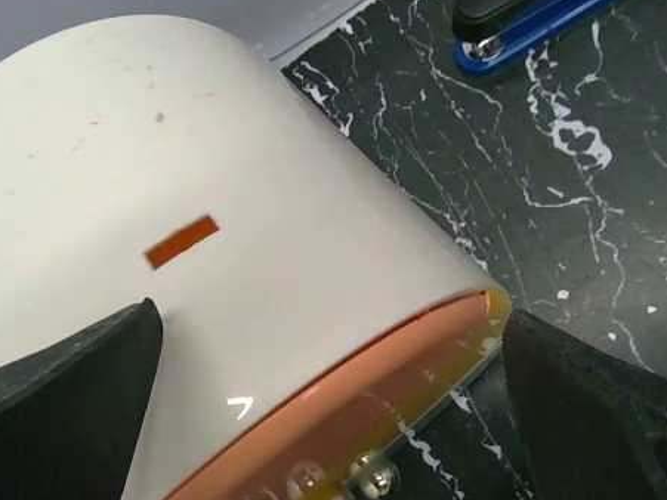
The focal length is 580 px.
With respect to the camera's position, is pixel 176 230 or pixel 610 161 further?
pixel 610 161

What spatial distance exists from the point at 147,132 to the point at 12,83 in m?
0.057

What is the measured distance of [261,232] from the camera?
0.166 metres

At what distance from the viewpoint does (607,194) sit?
1.154 ft

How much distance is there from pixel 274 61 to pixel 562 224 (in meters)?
0.251

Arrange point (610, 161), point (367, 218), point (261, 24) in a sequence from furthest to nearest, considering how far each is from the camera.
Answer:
point (261, 24) > point (610, 161) > point (367, 218)

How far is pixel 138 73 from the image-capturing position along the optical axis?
19.5 centimetres

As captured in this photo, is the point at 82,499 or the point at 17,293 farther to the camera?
the point at 17,293

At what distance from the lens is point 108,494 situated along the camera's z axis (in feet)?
0.385

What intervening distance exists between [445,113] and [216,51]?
0.731ft

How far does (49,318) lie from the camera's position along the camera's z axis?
16.5cm

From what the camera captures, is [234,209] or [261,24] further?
[261,24]

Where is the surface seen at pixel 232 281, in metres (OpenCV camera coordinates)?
(-0.027, 0.009, 0.159)

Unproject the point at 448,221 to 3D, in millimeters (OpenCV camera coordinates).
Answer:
(77, -19, 385)

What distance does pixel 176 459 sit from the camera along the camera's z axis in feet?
0.464

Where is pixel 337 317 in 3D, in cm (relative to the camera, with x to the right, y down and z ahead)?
(0.1, 1.8, 15.4)

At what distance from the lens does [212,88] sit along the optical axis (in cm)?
19.4

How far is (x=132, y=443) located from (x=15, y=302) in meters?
0.069

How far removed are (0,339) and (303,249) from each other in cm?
9.3

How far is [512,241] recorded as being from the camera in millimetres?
367

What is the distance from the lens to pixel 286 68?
0.451 metres

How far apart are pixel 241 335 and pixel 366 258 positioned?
41 mm

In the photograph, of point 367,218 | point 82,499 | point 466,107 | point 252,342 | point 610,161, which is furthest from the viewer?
point 466,107
